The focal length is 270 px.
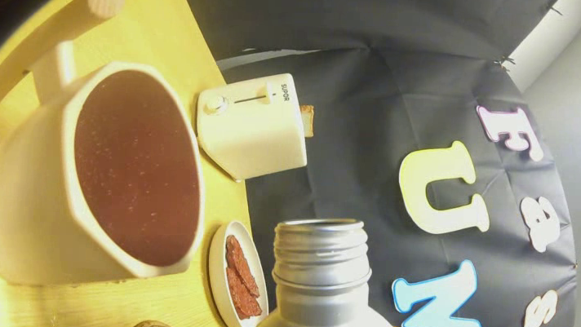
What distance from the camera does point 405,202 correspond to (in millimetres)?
683

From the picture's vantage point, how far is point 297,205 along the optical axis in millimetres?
683

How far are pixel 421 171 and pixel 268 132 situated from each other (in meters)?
0.549

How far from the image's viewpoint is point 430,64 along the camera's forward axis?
967mm

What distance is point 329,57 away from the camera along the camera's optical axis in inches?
37.56

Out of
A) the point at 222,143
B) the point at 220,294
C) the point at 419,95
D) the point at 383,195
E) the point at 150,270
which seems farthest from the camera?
the point at 419,95

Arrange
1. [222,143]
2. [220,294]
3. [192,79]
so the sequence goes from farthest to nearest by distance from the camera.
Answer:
[192,79], [222,143], [220,294]

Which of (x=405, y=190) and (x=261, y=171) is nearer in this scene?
(x=261, y=171)

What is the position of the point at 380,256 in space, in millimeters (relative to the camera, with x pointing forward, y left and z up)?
(619, -232, -269)

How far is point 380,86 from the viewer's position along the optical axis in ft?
2.897

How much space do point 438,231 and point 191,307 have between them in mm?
674

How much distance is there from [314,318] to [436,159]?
2.684 feet

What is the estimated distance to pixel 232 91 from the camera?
0.381 m

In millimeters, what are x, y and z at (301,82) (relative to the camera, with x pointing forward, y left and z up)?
(887, -29, 322)

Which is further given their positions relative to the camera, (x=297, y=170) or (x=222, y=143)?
(x=297, y=170)

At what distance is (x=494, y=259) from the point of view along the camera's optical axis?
0.601 m

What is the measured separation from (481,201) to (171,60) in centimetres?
89.9

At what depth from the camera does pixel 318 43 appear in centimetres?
95.6

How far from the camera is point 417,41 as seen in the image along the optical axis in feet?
3.110

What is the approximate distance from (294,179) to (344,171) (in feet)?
0.464

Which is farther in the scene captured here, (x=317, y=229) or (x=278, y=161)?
(x=278, y=161)

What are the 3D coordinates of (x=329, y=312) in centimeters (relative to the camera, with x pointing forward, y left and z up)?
(6.3, -1.0, -4.8)

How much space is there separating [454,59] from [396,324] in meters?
1.272
